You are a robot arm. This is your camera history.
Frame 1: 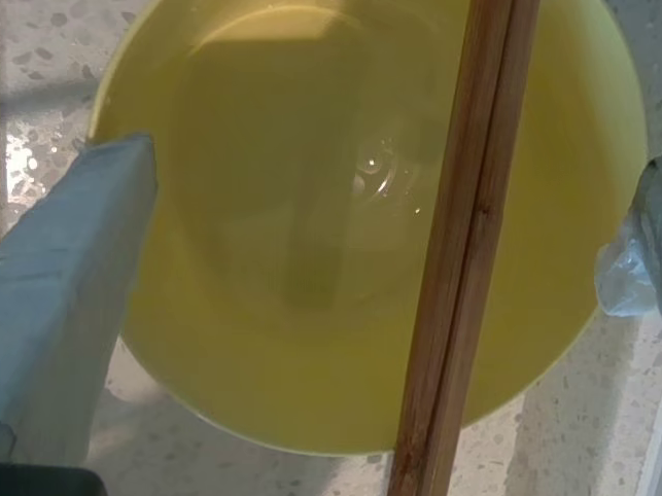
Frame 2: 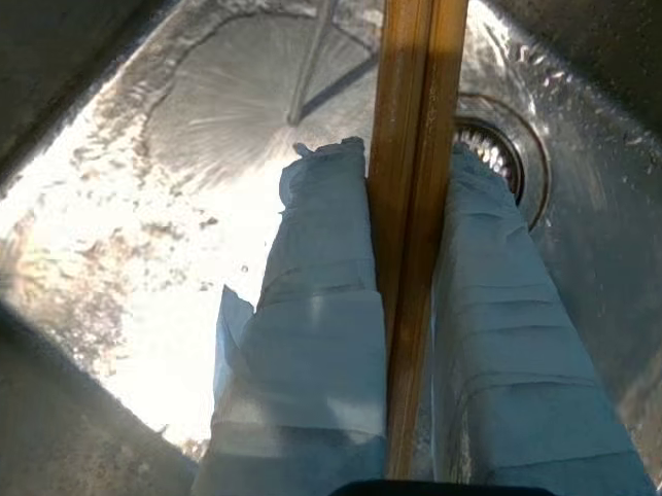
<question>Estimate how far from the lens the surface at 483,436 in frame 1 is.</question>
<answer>I'd say 23.0 centimetres.</answer>
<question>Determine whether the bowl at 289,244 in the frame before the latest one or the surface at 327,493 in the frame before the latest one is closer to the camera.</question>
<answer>The bowl at 289,244 in the frame before the latest one is closer.</answer>
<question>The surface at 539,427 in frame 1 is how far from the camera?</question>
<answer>Looks like 22.6 centimetres.</answer>
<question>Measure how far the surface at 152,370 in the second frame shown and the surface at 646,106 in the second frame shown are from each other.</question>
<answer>About 38.1 centimetres, straight-line.</answer>
